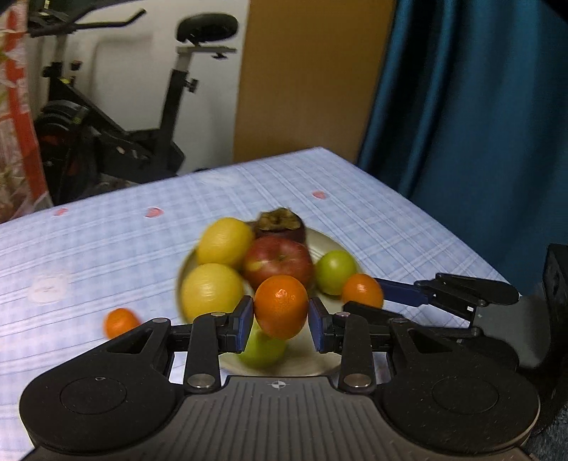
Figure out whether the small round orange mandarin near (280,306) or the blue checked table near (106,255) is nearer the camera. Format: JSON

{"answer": "small round orange mandarin"}

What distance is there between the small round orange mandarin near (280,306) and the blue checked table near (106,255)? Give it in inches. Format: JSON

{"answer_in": 10.0}

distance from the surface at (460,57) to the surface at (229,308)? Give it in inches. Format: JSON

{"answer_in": 23.0}

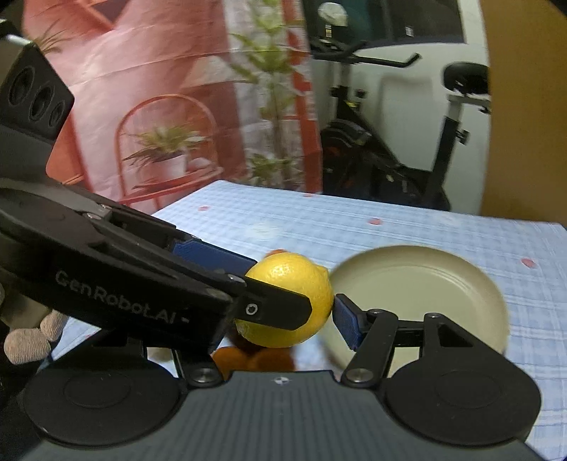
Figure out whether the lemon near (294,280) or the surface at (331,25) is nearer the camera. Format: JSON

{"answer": "lemon near (294,280)"}

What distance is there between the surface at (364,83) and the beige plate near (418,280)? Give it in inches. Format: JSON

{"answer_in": 55.6}

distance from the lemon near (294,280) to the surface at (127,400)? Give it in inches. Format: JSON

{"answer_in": 3.7}

